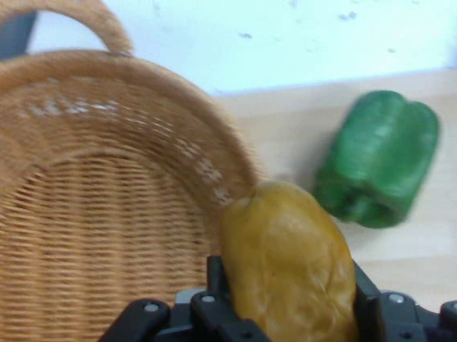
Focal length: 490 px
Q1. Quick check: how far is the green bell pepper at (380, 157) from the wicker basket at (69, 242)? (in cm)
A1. approx. 22.5 cm

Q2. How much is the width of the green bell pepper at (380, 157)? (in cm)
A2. approx. 5.9 cm

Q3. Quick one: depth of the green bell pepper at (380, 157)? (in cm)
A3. approx. 30.4 cm

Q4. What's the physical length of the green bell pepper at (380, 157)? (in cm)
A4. approx. 8.8 cm

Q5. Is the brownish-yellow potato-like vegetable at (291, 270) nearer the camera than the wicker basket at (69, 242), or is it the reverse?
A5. the brownish-yellow potato-like vegetable

